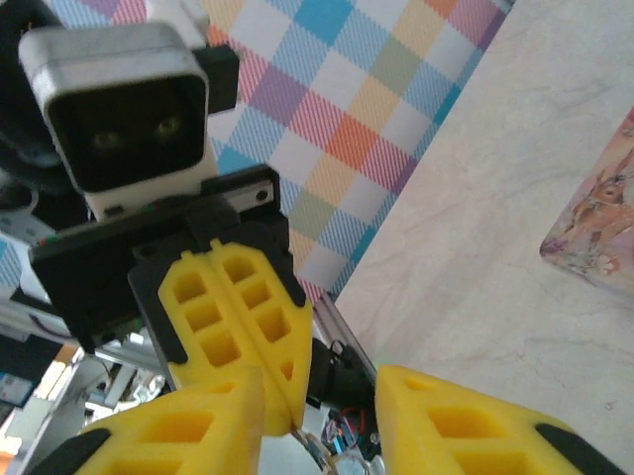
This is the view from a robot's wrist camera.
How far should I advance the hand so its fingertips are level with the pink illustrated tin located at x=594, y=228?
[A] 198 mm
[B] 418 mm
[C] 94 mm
A
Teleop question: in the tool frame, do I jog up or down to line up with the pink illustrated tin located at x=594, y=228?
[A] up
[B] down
B
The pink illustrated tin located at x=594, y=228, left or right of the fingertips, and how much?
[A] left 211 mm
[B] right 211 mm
B
